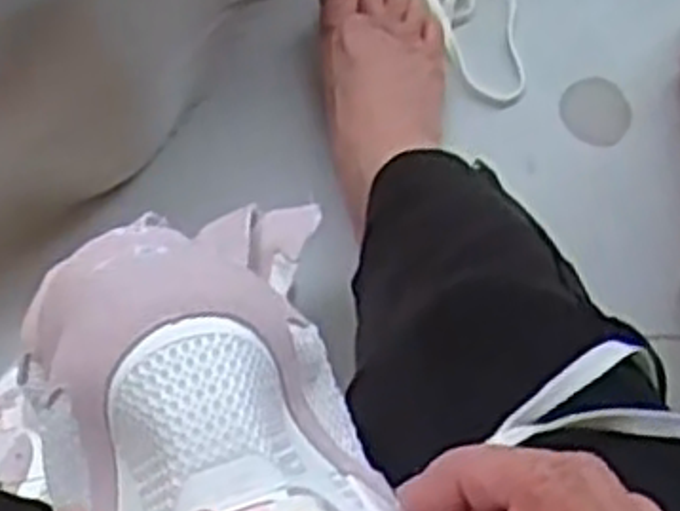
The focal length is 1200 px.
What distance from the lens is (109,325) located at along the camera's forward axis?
0.349 m

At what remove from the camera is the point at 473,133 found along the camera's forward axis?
81.6cm

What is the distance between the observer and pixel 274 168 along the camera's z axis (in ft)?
2.682

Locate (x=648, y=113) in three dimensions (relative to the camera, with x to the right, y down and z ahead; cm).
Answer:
(20.9, -9.6, 82.6)

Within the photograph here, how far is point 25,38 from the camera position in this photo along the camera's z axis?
0.617 m

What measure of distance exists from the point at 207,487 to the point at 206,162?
50.8 cm

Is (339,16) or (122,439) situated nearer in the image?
(122,439)

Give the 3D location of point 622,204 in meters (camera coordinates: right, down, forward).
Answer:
(0.189, -0.034, 0.812)

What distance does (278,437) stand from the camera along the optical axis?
35.5 centimetres

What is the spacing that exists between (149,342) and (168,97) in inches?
18.54

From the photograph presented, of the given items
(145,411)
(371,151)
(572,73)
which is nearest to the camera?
(145,411)

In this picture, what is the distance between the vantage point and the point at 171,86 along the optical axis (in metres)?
0.787

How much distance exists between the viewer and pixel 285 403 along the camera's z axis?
367 millimetres

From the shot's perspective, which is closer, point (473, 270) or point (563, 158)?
point (473, 270)

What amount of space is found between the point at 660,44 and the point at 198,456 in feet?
2.033

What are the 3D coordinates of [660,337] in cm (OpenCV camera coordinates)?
(19.8, 5.1, 74.4)

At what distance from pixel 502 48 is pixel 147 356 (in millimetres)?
556

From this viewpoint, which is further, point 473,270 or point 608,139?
point 608,139

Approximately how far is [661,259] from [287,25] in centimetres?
29.6

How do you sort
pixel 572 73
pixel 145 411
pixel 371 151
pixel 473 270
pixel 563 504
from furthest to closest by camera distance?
pixel 572 73
pixel 371 151
pixel 473 270
pixel 145 411
pixel 563 504

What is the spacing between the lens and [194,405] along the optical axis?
34.2 centimetres

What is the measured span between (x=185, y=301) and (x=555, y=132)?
0.527 meters

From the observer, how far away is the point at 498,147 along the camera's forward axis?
821 millimetres
